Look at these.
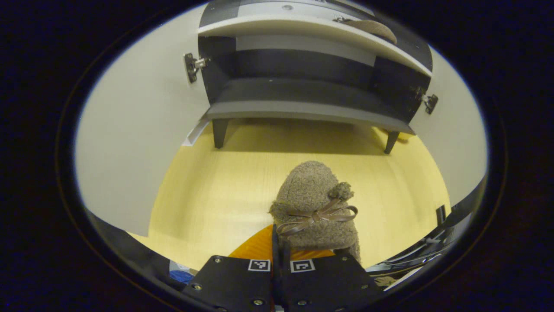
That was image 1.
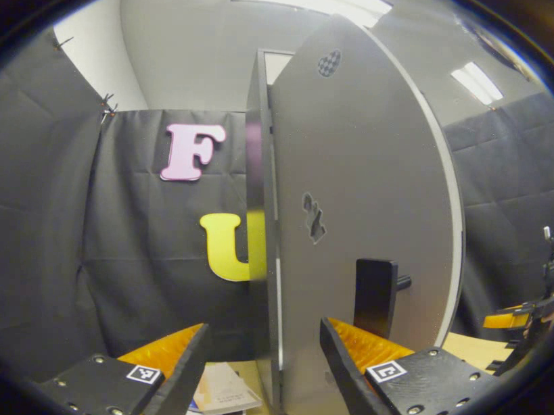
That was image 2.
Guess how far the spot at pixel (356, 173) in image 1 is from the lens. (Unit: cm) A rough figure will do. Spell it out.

Twenty-nine centimetres.

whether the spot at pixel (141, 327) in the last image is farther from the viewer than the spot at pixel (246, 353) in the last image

No.

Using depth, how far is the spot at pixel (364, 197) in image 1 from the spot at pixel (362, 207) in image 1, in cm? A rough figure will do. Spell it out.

Three centimetres.

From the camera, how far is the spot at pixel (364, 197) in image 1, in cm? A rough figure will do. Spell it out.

Twenty-five centimetres.

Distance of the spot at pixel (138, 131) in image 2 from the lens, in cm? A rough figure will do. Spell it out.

Eighty-eight centimetres.

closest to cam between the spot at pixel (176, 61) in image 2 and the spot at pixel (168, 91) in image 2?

The spot at pixel (176, 61) in image 2.

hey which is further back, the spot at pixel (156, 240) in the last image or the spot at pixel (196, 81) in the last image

The spot at pixel (196, 81) in the last image.

